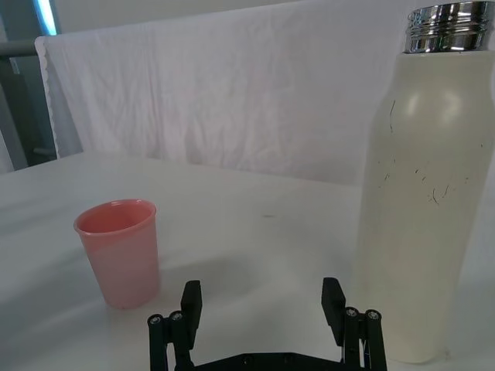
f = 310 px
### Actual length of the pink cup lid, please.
Roughly 10.0 cm.

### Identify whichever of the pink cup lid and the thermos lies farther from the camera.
The pink cup lid sits farther back.

